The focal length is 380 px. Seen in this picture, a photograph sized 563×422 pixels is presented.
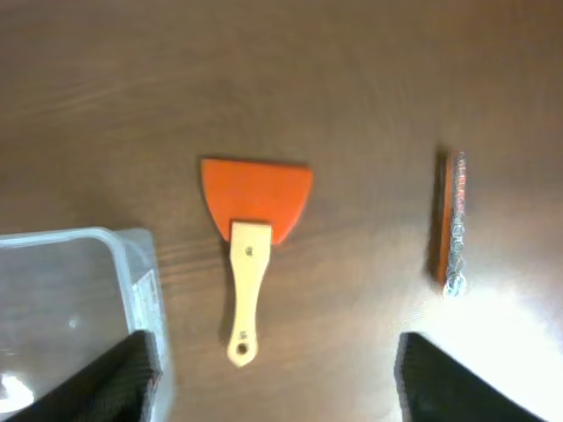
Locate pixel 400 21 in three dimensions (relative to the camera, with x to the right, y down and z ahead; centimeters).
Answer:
(10.5, -16.7, 33.6)

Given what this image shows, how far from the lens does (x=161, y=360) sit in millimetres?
354

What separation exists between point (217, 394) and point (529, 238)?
323 millimetres

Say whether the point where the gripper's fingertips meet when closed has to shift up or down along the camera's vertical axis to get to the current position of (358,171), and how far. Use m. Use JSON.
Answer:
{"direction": "up", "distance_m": 0.070}

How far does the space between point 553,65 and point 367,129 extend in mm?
174

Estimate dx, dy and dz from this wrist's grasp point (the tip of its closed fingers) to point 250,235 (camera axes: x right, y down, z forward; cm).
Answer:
(-2.5, -1.3, 24.4)

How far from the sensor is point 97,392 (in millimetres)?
66

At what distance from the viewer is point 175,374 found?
35.6 centimetres

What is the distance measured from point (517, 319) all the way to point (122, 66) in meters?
0.430

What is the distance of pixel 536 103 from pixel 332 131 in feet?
0.605

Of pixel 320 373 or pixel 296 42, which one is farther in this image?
pixel 320 373

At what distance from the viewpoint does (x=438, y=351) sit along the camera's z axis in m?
0.080

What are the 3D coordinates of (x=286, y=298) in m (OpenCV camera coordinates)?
(0.005, 0.081, 0.352)

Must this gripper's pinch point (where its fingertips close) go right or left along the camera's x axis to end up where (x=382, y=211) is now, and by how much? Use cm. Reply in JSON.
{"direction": "right", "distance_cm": 9.4}

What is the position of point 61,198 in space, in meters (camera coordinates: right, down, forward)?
(-0.202, -0.011, 0.342)

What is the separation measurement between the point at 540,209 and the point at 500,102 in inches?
4.08

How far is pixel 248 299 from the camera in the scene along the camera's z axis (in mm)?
343

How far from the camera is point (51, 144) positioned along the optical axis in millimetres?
339

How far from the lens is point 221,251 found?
0.348m

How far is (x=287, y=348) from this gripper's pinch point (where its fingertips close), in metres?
0.277

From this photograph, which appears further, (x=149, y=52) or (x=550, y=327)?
(x=550, y=327)

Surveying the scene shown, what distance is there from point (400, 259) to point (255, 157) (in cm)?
16.2

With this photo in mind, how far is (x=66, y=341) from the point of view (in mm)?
351

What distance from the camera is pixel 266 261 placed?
1.122 feet
